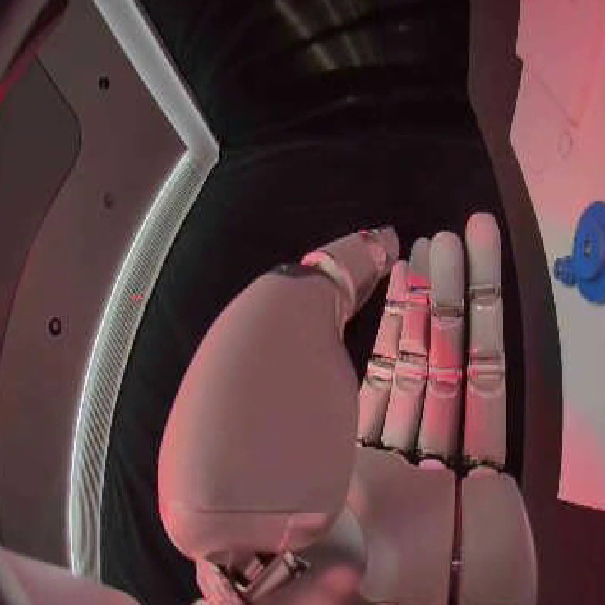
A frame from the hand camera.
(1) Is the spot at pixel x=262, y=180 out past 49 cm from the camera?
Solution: yep
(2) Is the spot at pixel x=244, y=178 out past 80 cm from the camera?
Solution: yep
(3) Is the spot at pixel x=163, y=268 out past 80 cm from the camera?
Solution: yep
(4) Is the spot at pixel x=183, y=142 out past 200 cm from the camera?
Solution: nope
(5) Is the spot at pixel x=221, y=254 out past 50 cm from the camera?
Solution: yep
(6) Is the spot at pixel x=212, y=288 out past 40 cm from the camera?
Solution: yep
